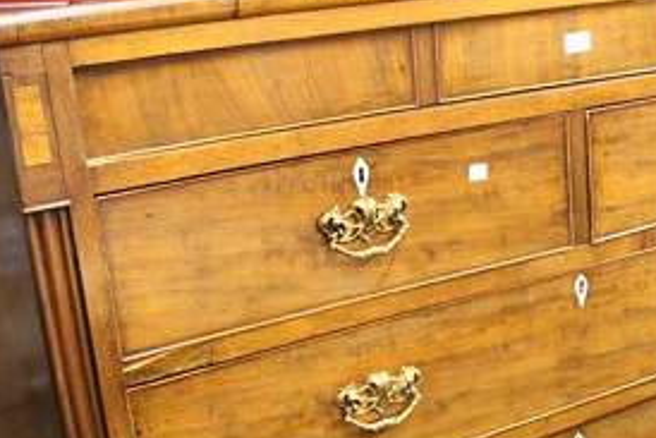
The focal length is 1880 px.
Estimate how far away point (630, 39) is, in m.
2.244
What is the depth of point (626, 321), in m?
2.367
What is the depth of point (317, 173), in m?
2.022
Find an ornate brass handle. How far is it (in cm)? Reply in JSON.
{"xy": [365, 221], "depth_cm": 206.3}
